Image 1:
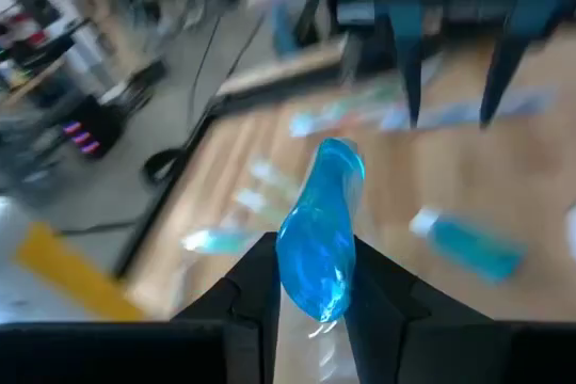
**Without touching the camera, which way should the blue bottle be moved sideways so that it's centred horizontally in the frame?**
left

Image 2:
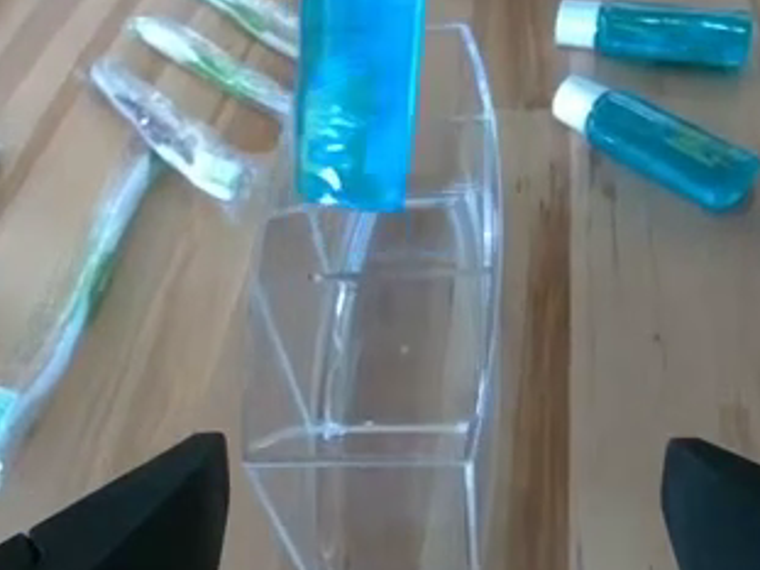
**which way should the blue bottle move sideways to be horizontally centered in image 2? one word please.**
left

